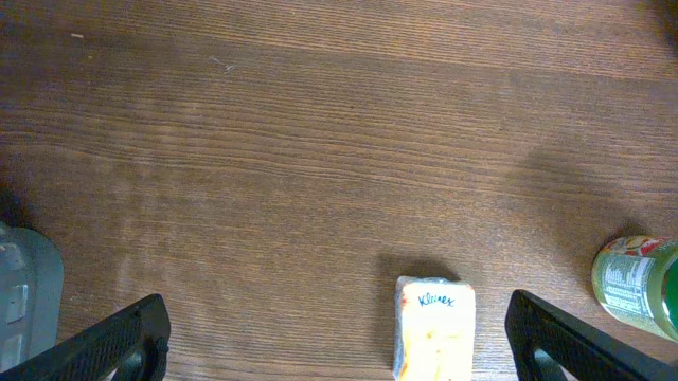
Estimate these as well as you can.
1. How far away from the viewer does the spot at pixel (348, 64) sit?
The spot at pixel (348, 64) sits about 27.8 centimetres away.
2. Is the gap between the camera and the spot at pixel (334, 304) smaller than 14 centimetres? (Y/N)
N.
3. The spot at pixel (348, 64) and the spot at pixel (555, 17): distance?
17.8 centimetres
